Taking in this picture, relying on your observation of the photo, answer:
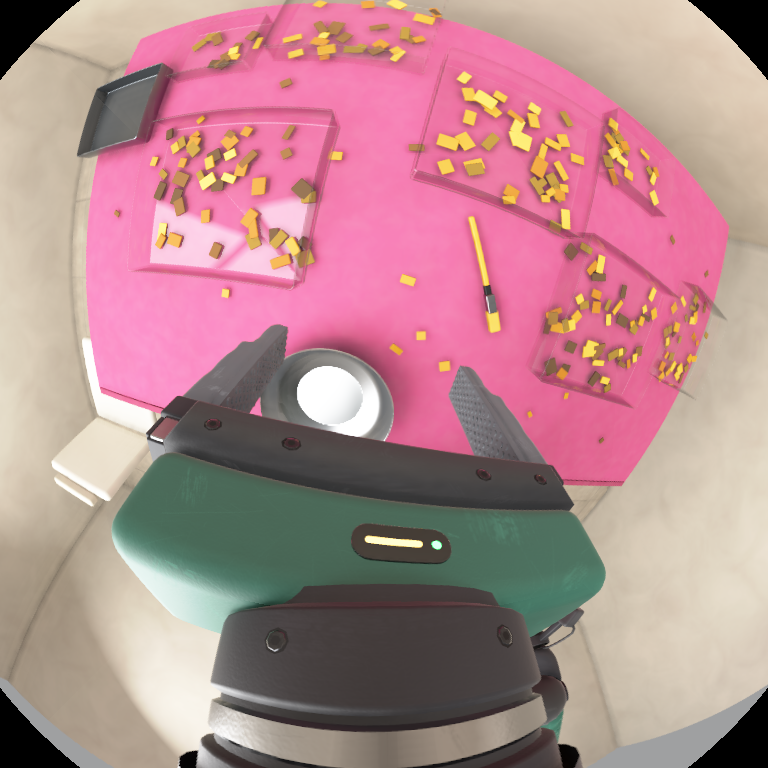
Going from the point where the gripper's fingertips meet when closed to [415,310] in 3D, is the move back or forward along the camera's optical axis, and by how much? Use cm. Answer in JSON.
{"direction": "forward", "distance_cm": 46.8}

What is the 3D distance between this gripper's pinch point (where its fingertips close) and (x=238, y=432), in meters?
0.126

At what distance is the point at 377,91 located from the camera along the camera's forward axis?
0.417 metres

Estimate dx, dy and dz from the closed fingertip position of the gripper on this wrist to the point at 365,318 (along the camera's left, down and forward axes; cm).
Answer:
(3.5, -13.6, 47.5)

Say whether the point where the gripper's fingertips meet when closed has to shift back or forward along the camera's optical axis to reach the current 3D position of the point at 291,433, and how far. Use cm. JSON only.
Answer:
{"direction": "back", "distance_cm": 11.5}

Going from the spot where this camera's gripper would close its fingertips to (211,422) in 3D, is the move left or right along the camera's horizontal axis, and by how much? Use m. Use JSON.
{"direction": "left", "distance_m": 0.035}

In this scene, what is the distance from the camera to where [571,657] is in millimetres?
1415

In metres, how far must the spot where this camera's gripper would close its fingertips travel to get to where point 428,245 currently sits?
0.505

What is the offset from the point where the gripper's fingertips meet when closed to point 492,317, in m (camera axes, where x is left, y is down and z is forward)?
(-0.259, -0.140, 0.456)

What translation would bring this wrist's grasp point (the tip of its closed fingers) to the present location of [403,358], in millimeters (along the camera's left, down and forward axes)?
(-54, -48, 521)

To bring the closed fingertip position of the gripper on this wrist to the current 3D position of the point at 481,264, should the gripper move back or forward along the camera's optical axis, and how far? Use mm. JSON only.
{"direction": "forward", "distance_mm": 408}

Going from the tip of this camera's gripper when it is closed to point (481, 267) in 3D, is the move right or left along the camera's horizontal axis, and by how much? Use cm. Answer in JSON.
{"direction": "right", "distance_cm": 22.4}

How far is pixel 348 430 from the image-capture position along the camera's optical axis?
77.7 cm

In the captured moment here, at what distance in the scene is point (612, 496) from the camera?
2036 mm

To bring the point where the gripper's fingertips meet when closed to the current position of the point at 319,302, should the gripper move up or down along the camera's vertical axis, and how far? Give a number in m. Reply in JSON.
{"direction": "up", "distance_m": 0.171}

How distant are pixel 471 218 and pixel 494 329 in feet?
0.858

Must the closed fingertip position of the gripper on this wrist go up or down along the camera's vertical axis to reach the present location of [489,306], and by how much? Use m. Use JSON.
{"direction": "up", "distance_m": 0.163}

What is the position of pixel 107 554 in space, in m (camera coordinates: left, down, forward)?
(2.286, 1.409, 1.365)
